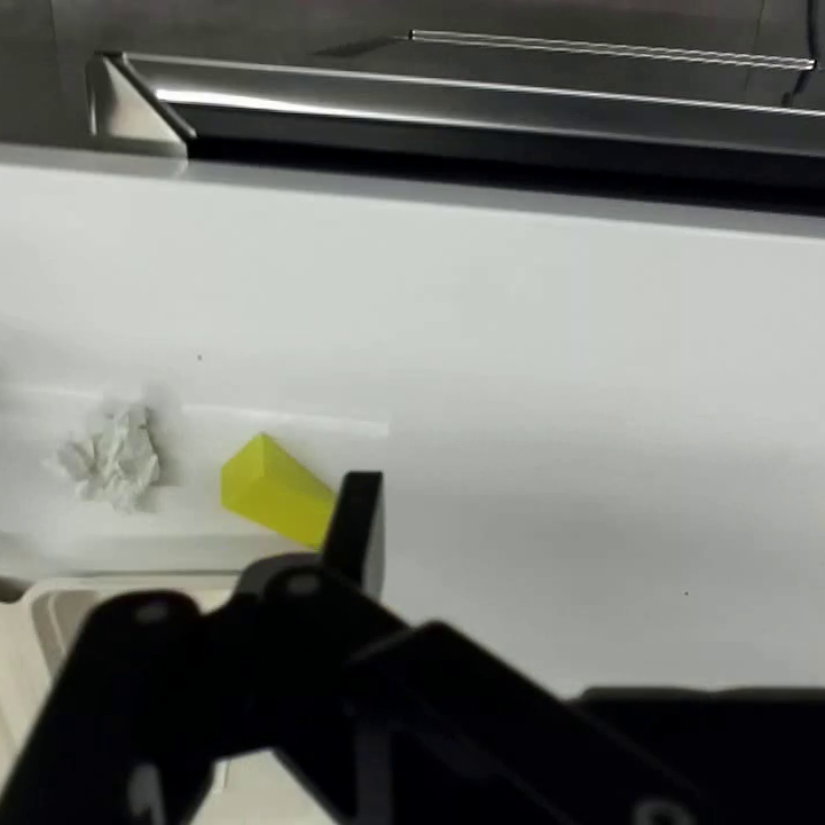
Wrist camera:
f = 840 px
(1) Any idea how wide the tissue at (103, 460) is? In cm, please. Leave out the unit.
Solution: 4.2
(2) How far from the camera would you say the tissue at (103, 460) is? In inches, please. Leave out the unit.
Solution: 14.7
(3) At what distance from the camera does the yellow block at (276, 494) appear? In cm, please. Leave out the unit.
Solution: 37.2
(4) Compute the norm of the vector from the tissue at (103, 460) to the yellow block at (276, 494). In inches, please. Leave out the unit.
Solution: 3.1
